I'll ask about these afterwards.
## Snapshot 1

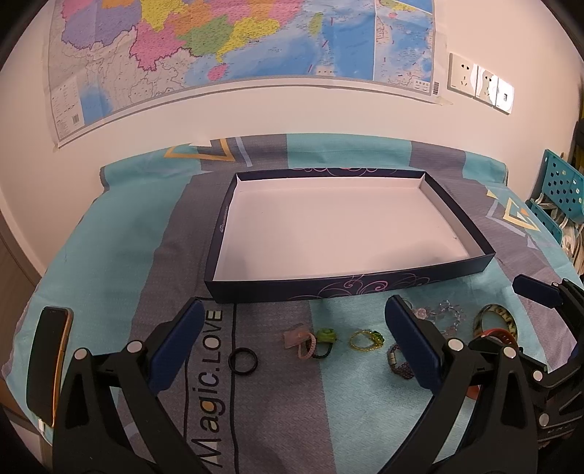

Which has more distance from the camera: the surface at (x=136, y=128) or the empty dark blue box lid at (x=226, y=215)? Ranking the empty dark blue box lid at (x=226, y=215) and the surface at (x=136, y=128) by depth, the farther comes out as the surface at (x=136, y=128).
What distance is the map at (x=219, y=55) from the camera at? The range from the camera to the map at (x=219, y=55) is 0.277 m.
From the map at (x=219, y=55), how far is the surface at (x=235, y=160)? The map at (x=219, y=55) and the surface at (x=235, y=160) are 0.207 m apart.
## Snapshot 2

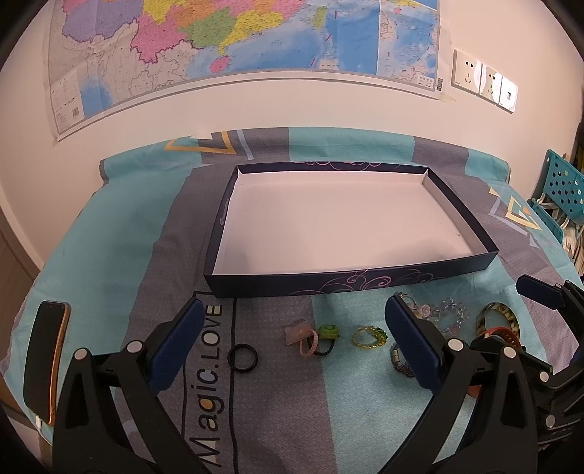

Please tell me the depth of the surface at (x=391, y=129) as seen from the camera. The surface at (x=391, y=129) has a depth from the camera of 0.382 m.
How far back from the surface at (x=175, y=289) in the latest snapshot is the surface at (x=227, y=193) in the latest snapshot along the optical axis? How much farther the surface at (x=227, y=193) in the latest snapshot is than the surface at (x=175, y=289) in the latest snapshot from the camera: 0.069 m.
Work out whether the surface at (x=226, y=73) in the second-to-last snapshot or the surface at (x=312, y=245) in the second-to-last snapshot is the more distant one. Comparing how far the surface at (x=226, y=73) in the second-to-last snapshot and the surface at (x=312, y=245) in the second-to-last snapshot are from the camera, the farther is the surface at (x=226, y=73) in the second-to-last snapshot.
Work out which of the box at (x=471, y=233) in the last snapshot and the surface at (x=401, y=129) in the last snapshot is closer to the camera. When the box at (x=471, y=233) in the last snapshot and the surface at (x=401, y=129) in the last snapshot are compared by distance to the camera, the closer is the box at (x=471, y=233) in the last snapshot.
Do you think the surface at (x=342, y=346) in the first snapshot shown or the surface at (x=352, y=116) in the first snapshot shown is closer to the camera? Of the surface at (x=342, y=346) in the first snapshot shown and the surface at (x=352, y=116) in the first snapshot shown, the shallower in depth is the surface at (x=342, y=346) in the first snapshot shown.
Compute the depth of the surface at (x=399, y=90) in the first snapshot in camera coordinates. Looking through the camera, the surface at (x=399, y=90) in the first snapshot is about 0.329 m away.
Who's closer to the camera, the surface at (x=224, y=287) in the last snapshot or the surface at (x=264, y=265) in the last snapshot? The surface at (x=224, y=287) in the last snapshot and the surface at (x=264, y=265) in the last snapshot differ in depth, and the closer of them is the surface at (x=224, y=287) in the last snapshot.
